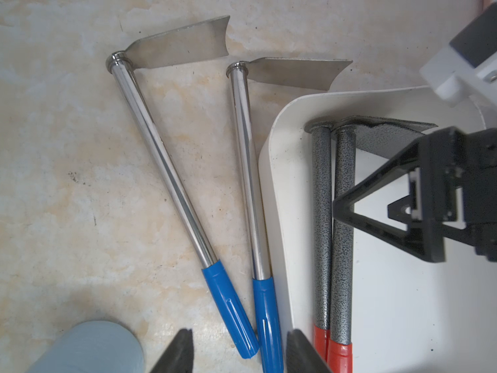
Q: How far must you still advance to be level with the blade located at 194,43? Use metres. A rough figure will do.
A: 0.24 m.
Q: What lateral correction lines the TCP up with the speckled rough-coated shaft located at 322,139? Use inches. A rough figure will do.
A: 4 in to the right.
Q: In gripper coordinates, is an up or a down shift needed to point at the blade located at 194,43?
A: Up.
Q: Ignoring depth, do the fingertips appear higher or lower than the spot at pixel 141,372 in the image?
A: Higher.
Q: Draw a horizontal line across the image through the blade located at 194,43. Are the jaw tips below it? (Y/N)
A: Y.
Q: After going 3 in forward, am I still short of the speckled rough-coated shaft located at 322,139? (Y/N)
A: Y.
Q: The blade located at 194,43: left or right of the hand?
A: Left.
